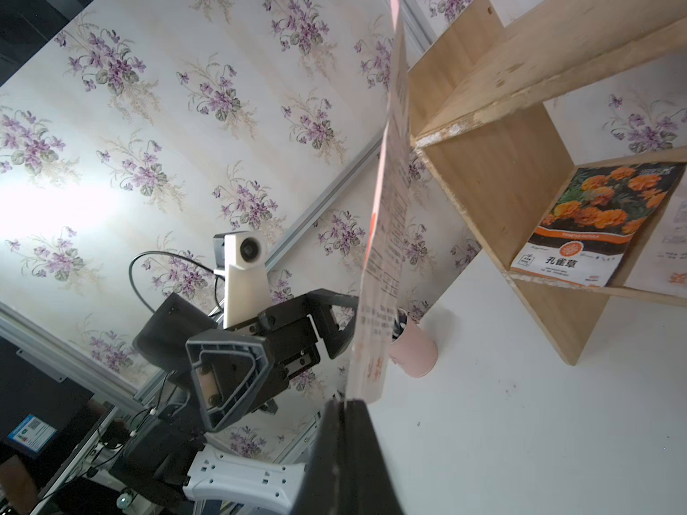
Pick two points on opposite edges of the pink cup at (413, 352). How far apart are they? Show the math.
Actual size ≈ 9.2 cm
Edge pixels: (401, 369), (428, 334)
Apparent size = √((428 - 401)² + (369 - 334)²) = 44 px
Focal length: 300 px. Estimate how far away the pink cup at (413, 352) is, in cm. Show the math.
Depth = focal length · actual size / apparent size = 300 · 9.2 / 44 = 62.7 cm
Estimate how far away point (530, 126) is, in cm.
40.9
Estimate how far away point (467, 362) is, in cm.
60.8
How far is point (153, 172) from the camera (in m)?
0.627
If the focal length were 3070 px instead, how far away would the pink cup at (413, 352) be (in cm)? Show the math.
Depth = focal length · actual size / apparent size = 3070 · 9.2 / 44 = 641.9 cm
